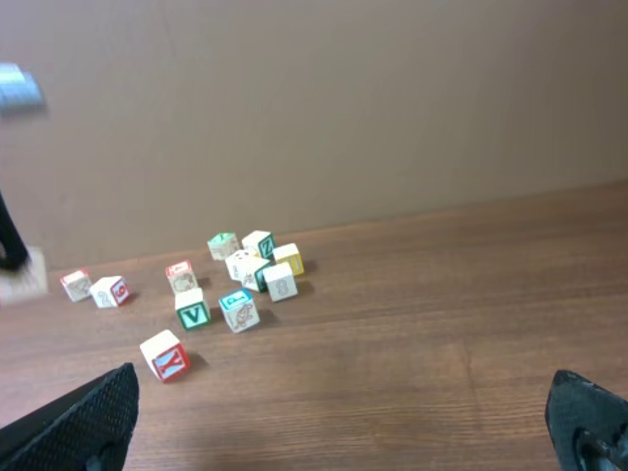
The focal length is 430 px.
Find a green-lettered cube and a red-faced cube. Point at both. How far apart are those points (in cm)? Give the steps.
Green-lettered cube: at (191, 305), depth ≈ 45.3 cm
Red-faced cube: at (161, 348), depth ≈ 38.2 cm
Difference in the image plane ≈ 2.7 cm
Depth difference = 45.3 - 38.2 = 7.1 cm
Distance = √(difference in the image plane² + depth difference²) = √(2.7² + 7.1²) = 7.6 cm
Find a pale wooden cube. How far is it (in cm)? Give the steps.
Position in the image: (237, 306)
Edge pixels: (233, 293), (247, 329)
Span in the image = √((247 - 233)² + (329 - 293)²) = 39 px
Actual span ≈ 3.9 cm
Distance from the camera = focal length · actual span / span in the image = 430 · 3.9 / 39 = 43.0 cm
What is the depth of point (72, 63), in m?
0.553
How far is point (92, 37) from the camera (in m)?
0.537
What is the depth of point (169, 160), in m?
0.610
